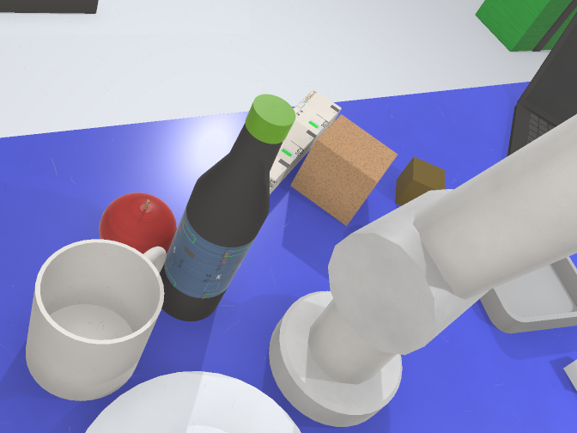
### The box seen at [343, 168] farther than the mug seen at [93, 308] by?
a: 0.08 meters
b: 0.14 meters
b

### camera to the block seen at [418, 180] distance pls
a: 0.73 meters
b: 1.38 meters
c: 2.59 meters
a

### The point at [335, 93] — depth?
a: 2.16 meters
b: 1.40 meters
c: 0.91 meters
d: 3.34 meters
a

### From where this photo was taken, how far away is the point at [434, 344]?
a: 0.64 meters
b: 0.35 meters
a

